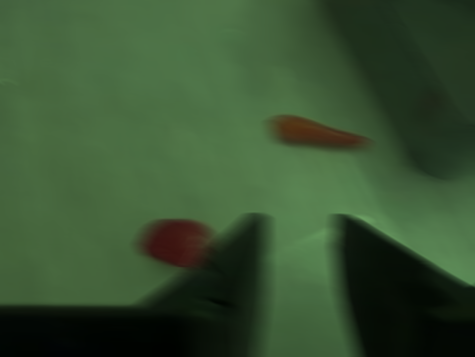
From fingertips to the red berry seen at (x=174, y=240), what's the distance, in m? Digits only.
0.114
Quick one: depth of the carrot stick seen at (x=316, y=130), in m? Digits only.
0.233
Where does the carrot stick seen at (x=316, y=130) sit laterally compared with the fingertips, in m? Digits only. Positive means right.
0.018
